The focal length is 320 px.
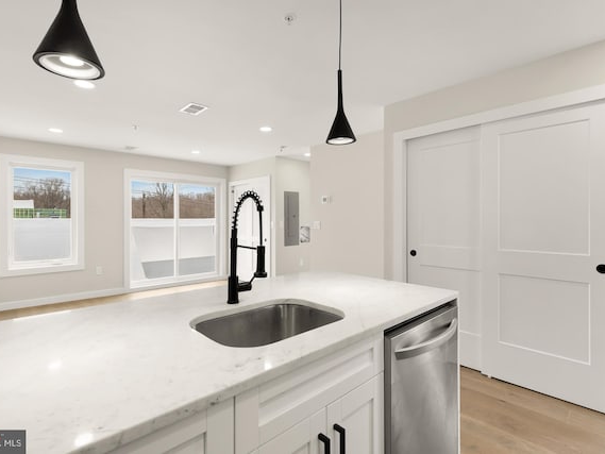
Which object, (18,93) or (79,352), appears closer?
(79,352)

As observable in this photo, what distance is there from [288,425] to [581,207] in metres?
2.48

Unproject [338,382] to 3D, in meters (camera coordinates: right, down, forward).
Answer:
(0.11, 0.49, 1.03)

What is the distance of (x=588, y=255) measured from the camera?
2.24 m

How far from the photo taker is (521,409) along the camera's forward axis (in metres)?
2.22

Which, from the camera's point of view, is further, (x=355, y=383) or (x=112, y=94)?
(x=112, y=94)

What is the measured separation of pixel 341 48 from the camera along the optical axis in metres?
2.24

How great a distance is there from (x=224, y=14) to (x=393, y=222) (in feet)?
7.47

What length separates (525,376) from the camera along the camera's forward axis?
250cm

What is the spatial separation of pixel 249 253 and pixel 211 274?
928mm

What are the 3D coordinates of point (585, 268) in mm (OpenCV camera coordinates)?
(1907, 281, 2251)

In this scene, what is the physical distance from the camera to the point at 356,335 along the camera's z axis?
106 centimetres

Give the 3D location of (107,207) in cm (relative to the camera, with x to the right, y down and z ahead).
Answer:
(-320, -31, 521)

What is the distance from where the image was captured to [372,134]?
438 centimetres

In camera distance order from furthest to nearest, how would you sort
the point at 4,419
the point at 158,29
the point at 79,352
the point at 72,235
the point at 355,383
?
the point at 72,235, the point at 158,29, the point at 355,383, the point at 79,352, the point at 4,419

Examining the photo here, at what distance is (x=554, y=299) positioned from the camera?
2.39 m

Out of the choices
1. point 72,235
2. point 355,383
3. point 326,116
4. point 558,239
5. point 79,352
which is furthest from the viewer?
point 72,235

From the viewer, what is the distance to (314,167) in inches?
199

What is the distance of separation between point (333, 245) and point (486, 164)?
2.52 metres

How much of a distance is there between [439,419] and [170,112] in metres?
3.51

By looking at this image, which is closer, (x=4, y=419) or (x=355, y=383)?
(x=4, y=419)

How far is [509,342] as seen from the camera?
258cm

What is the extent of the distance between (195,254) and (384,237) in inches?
170
